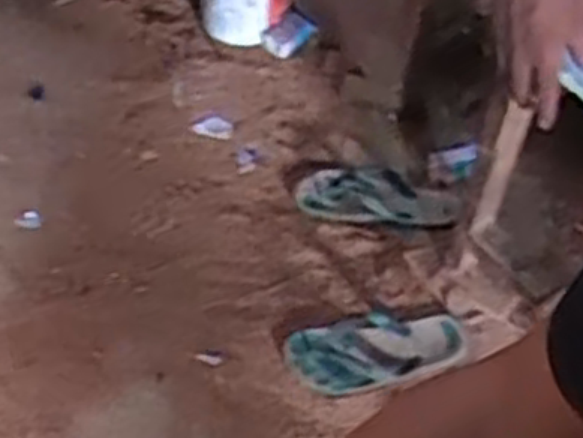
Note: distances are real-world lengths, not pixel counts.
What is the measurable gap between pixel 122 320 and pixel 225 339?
170 mm

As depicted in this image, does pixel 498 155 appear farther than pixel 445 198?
No

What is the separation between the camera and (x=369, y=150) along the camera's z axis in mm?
1781

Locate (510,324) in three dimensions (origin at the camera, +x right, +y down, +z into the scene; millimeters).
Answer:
(317, 153, 1545)

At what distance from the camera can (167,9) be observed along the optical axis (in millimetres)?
1883

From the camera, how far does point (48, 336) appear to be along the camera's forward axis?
62.70 inches

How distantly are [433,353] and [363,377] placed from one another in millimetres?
108

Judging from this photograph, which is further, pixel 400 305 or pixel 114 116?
pixel 114 116

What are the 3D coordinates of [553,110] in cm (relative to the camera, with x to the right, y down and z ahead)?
(25.9, -10.8, 105.0)

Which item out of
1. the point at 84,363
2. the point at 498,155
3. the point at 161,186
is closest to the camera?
the point at 498,155

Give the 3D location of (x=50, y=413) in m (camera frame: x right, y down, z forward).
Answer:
(-0.353, 0.285, 1.509)

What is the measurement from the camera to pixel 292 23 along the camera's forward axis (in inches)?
70.07

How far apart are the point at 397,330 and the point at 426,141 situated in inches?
13.43

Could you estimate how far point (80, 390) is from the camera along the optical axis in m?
1.54

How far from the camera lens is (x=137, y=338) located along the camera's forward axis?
159.5 cm

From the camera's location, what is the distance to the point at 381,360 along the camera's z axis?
153.2cm

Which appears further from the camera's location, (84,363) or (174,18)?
(174,18)

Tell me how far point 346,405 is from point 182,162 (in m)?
0.51

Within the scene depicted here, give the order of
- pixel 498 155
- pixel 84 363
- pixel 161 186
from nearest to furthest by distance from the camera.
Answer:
pixel 498 155 → pixel 84 363 → pixel 161 186

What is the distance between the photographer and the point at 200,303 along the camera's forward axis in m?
1.63

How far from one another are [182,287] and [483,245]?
18.86 inches

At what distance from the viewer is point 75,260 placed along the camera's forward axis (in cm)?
167.3

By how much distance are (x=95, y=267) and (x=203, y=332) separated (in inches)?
8.38
